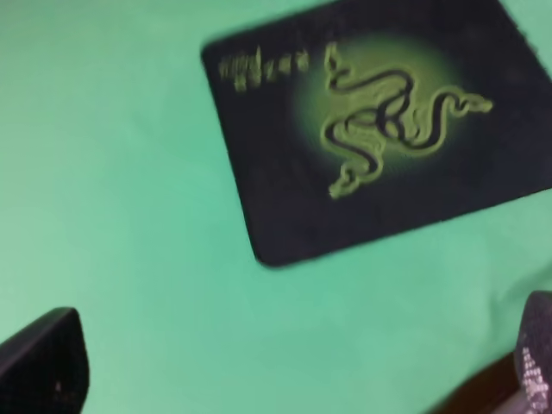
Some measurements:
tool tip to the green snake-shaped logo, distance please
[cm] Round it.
33 cm
